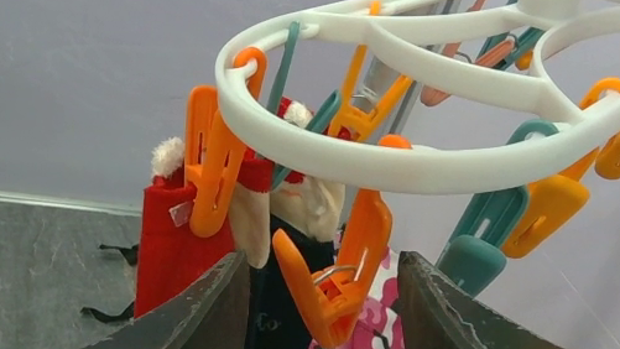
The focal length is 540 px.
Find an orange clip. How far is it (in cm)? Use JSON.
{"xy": [329, 292], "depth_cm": 15.8}
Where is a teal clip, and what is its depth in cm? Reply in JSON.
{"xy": [326, 115], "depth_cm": 22.9}
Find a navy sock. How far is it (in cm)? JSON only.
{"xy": [282, 338], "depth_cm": 31.6}
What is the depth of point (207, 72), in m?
0.72
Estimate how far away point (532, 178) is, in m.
0.14
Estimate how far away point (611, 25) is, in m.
0.23
